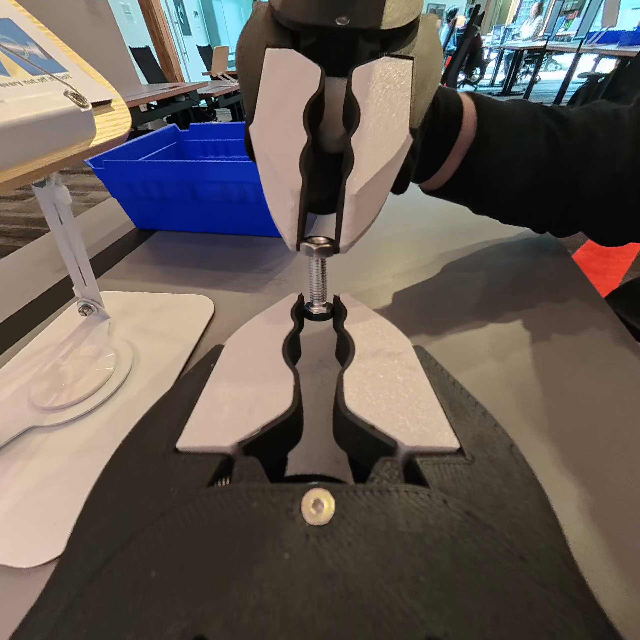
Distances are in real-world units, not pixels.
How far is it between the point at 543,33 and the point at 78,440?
258.31 inches

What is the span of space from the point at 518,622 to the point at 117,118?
31.9 centimetres

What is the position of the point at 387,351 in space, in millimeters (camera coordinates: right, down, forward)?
(23, 11, 91)

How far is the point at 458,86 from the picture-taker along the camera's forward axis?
445.8 cm

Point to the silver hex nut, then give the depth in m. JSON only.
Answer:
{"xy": [317, 246], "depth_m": 0.108}

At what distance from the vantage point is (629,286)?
0.888ft

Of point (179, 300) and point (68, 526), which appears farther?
point (179, 300)

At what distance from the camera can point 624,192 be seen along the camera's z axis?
239mm

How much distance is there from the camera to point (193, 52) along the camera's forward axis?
4988 millimetres

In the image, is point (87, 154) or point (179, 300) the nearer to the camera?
point (87, 154)

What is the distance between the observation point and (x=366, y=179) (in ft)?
0.340

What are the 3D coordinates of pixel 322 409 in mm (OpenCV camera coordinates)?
(2, 68, 204)

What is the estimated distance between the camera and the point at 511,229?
0.365 m

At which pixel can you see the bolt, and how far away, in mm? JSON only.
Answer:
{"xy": [317, 280], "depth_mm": 118}

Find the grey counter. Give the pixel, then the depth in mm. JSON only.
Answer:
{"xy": [450, 346], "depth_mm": 237}

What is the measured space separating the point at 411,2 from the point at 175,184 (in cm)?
32.4

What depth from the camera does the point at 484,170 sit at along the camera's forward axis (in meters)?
0.239

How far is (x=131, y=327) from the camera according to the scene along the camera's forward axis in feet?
0.889

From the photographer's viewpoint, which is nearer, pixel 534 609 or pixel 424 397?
pixel 534 609

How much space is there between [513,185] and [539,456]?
0.734 feet
